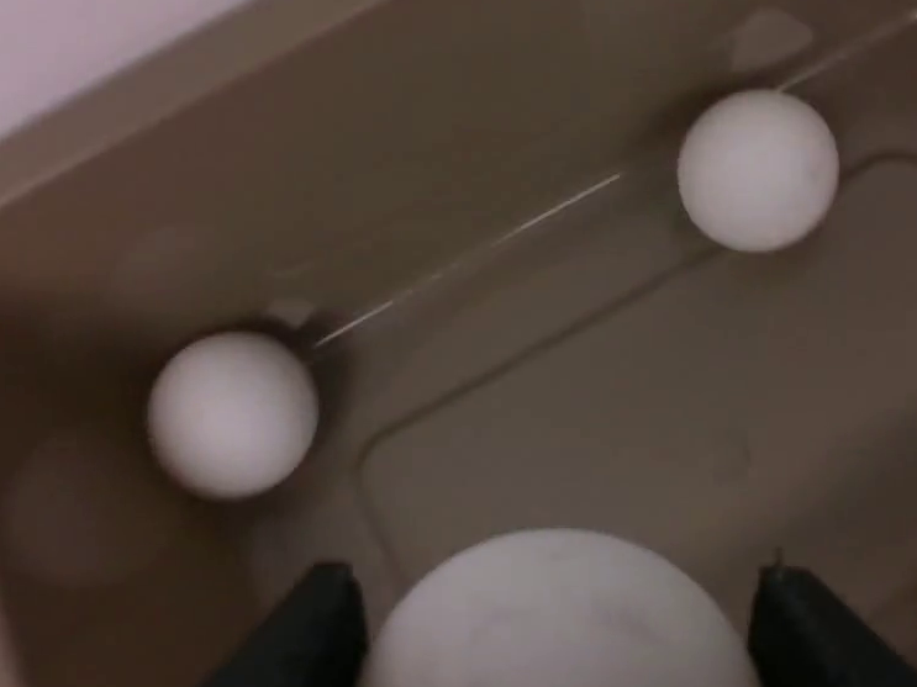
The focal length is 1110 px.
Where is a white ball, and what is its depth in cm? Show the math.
Location: (758, 157)
Opposite edges: (758, 90), (758, 250)
Size in the image = 250 − 90 = 160 px
Real size ≈ 4.0 cm
Distance = focal length × real size / size in the image = 1110 × 4.0 / 160 = 27.8 cm
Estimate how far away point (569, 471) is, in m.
0.283
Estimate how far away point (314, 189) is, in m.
0.258
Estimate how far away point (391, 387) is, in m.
0.293
